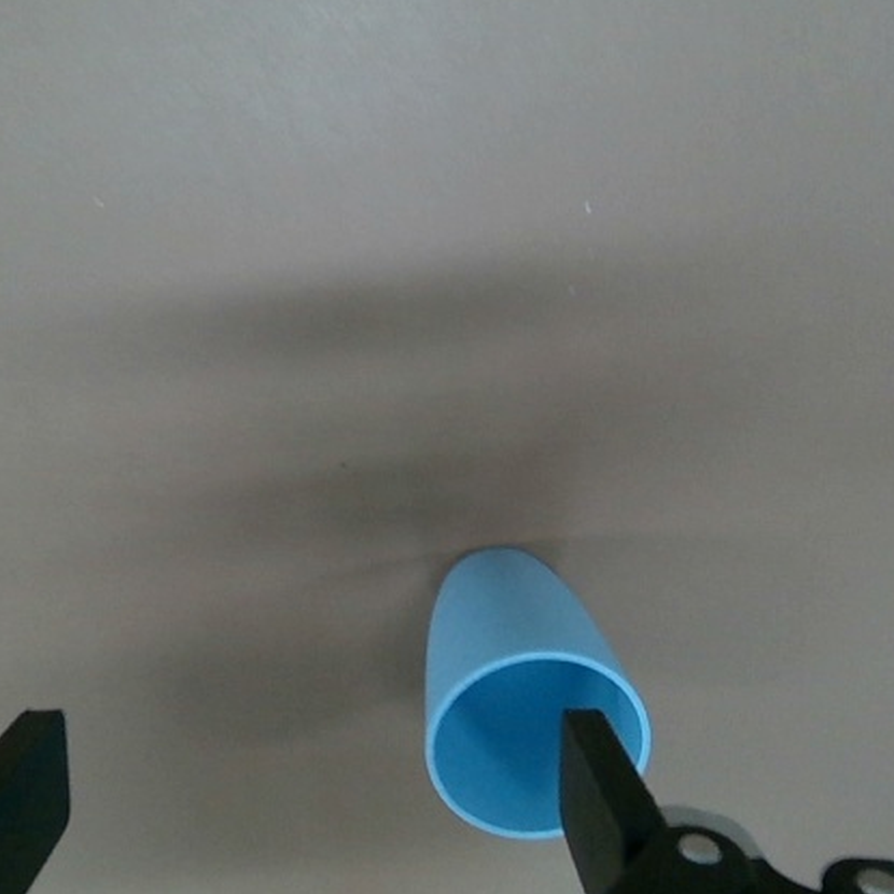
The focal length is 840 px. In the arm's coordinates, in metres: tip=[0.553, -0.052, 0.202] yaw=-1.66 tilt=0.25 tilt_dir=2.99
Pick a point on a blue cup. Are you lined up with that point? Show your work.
Blue cup: at (522, 655)
Spot straight below the gripper: (350, 401)
Error right in the image: about 0.058 m
Error up in the image: about -0.052 m
Image right, in the arm's axes = (cos(yaw), sin(yaw)) = (cos(-1.66), sin(-1.66)) = (-0.089, -0.996)
Image up, in the arm's axes = (-sin(yaw), cos(yaw)) = (0.996, -0.089)
Move = error right * image right + error up * image up = 0.058 * (-0.089, -0.996) + (-0.052) * (0.996, -0.089) = (-0.057, -0.053) m
Target = tip + move = (0.553, -0.052) + (-0.057, -0.053) = (0.496, -0.105) m
Distance to move = sqrt((-0.057)^2 + (-0.053)^2) = 0.078 m
Lined up (within 0.02 m)? 0.078 >= 0.02, so no
